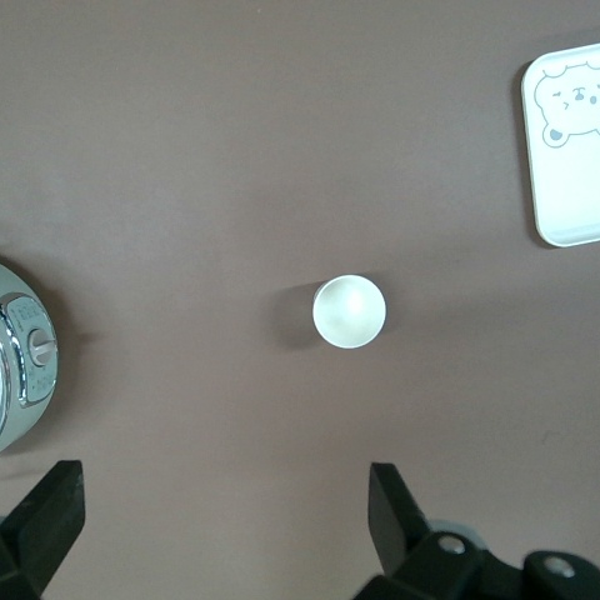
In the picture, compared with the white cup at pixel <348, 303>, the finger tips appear lower.
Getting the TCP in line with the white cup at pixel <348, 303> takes 0.108 m right and 0.033 m up.
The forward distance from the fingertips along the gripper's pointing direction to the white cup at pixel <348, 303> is 0.363 m.
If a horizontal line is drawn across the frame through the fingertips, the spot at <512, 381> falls above it.
